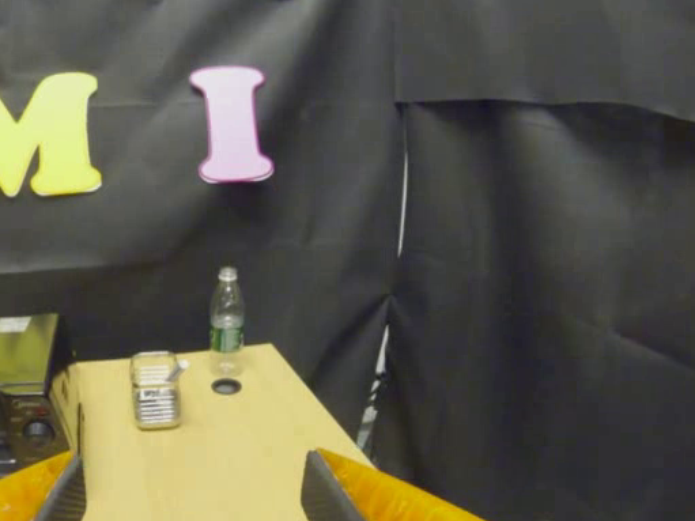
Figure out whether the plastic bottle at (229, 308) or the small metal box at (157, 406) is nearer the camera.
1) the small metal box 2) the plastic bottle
1
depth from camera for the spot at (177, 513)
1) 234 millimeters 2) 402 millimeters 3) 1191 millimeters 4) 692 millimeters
2
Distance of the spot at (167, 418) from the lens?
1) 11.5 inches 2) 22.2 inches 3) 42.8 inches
2
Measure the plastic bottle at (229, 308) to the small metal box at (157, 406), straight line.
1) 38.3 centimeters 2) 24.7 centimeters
2
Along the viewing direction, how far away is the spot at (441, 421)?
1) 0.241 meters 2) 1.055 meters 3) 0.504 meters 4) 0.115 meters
2
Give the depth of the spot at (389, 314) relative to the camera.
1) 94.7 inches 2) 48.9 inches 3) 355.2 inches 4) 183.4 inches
2
